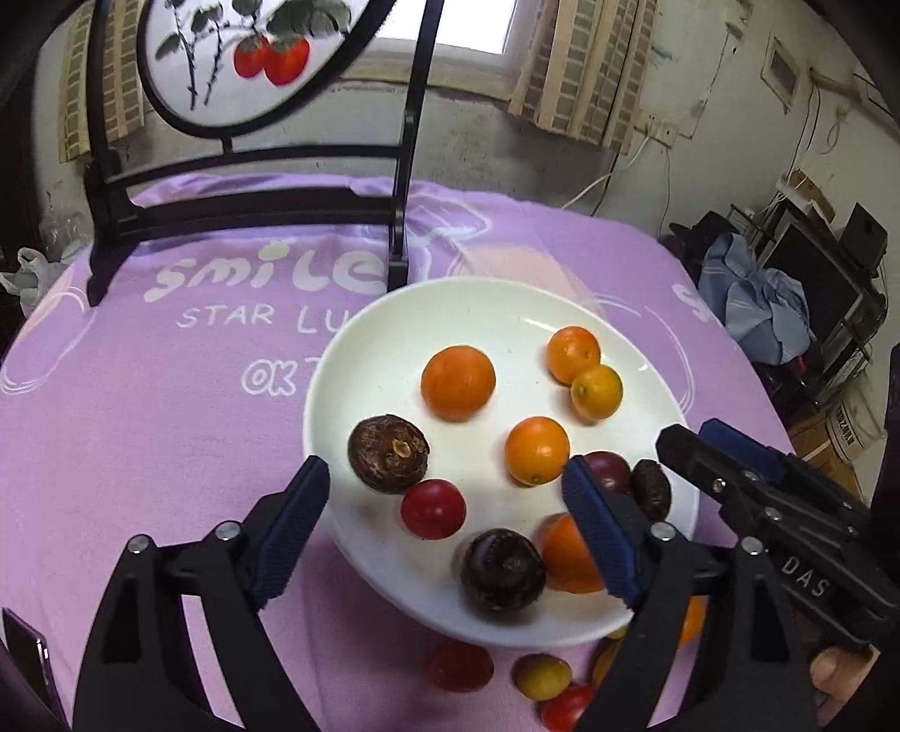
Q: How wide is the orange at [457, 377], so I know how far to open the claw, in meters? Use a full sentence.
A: The width across the orange at [457, 377] works out to 0.044 meters.
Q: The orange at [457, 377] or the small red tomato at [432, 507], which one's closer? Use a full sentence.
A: In the comparison between the small red tomato at [432, 507] and the orange at [457, 377], the closer to the camera is the small red tomato.
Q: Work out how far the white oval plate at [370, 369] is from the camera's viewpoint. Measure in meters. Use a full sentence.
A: The white oval plate at [370, 369] has a depth from the camera of 0.213 meters.
